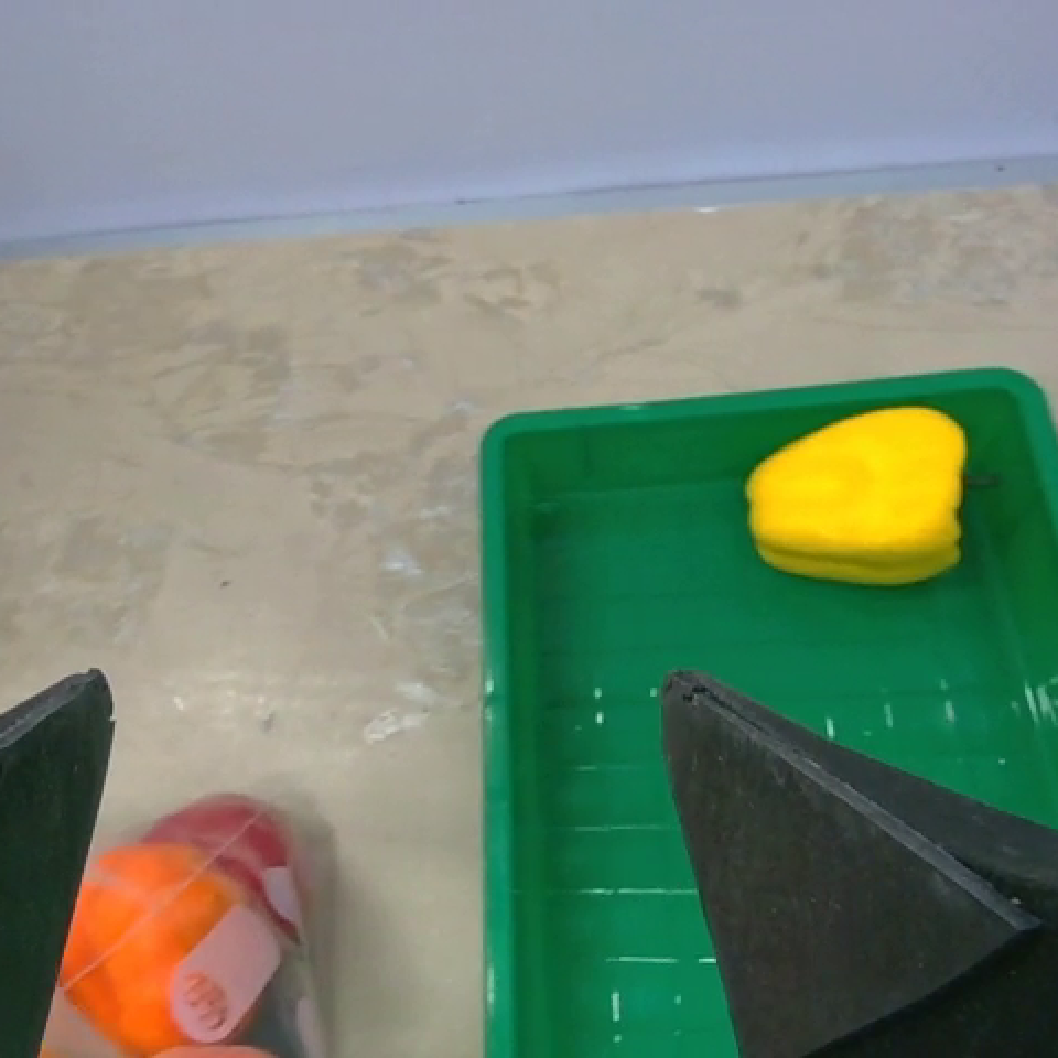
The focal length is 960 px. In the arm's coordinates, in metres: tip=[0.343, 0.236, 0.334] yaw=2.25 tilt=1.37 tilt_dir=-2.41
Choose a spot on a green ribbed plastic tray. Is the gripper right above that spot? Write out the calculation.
Green ribbed plastic tray: at (955, 673)
Going straight down, the gripper lands at: (574, 972)
Offset right in the image ≈ 0.180 m
Offset up in the image ≈ 0.114 m
Image right, in the arm's axes = (cos(yaw), sin(yaw)) = (cos(2.25), sin(2.25)) = (-0.628, 0.778)
Image up, in the arm's axes = (-sin(yaw), cos(yaw)) = (-0.778, -0.628)
Move = offset right × image right + offset up × image up = 0.180 × (-0.628, 0.778) + 0.114 × (-0.778, -0.628) = (-0.202, 0.068) m
Target = tip + move = (0.343, 0.236) + (-0.202, 0.068) = (0.141, 0.304) m
Distance to move = √((-0.202)² + 0.068²) = 0.213 m
Lined up (within 0.02 m)? 0.213 ≥ 0.02, so no
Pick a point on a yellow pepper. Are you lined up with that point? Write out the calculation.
Yellow pepper: at (858, 486)
Going straight down, the gripper lands at: (574, 972)
Offset right in the image ≈ 0.144 m
Offset up in the image ≈ 0.179 m
Image right, in the arm's axes = (cos(yaw), sin(yaw)) = (cos(2.25), sin(2.25)) = (-0.628, 0.778)
Image up, in the arm's axes = (-sin(yaw), cos(yaw)) = (-0.778, -0.628)
Move = offset right × image right + offset up × image up = 0.144 × (-0.628, 0.778) + 0.179 × (-0.778, -0.628) = (-0.230, 0.000) m
Target = tip + move = (0.343, 0.236) + (-0.230, 0.000) = (0.113, 0.236) m
Distance to move = √((-0.230)² + 0.000²) = 0.230 m
Lined up (within 0.02 m)? 0.230 ≥ 0.02, so no
